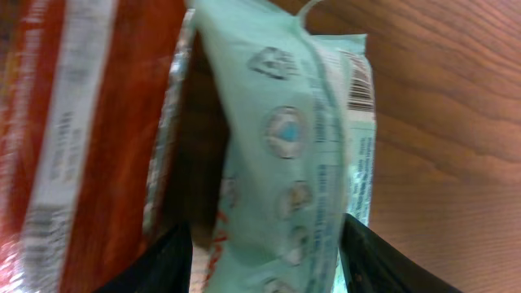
(1) The gripper must shift which way to line up with the barcode seen at (47, 219), left or right?
Solution: left
(2) Estimate the distance from the camera to the barcode seen at (47, 219). Give it in metres. A rough figure will do. Just the number.
Solution: 0.07
(3) What left/right and up/down correction puts the pale green packet seen at (282, 76) dead ahead of the jaws, in metres? A rough figure will do. Just the number. Count right and up as positive.
Solution: 0.01, 0.06
